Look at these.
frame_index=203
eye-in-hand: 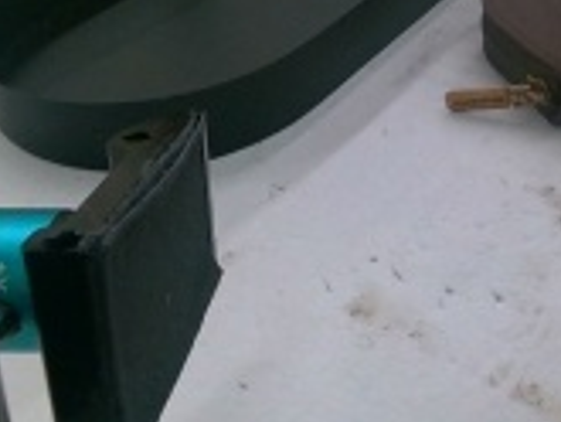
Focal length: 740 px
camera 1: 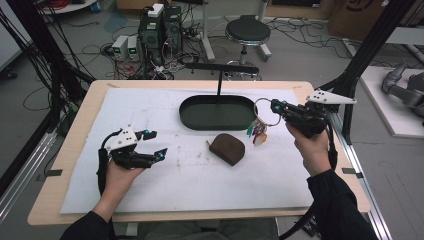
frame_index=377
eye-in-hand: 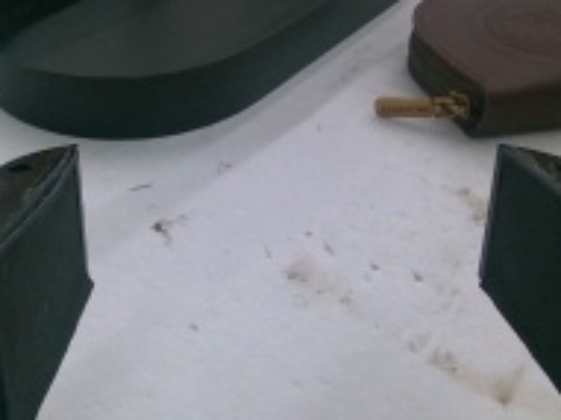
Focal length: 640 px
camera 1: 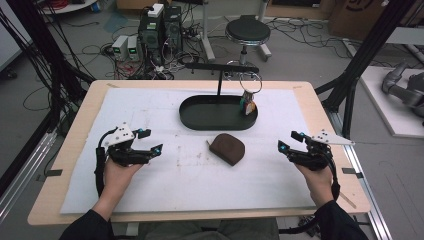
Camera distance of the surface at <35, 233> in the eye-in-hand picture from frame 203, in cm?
8.4 cm
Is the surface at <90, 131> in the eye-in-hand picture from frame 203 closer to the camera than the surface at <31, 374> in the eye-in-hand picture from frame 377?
no
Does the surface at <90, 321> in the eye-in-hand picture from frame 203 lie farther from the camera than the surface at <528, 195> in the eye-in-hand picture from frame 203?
no
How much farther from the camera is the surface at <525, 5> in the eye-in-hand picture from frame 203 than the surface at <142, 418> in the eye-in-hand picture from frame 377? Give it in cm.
10.3 cm
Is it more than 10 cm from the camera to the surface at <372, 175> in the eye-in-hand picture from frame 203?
yes
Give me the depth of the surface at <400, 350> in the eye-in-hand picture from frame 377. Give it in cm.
19.3 cm
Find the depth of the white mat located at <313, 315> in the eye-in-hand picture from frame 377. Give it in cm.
20.0 cm
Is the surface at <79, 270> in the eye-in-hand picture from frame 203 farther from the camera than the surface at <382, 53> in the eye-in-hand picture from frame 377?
no
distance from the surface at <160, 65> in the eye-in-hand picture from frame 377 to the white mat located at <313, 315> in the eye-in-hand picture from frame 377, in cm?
15.5 cm
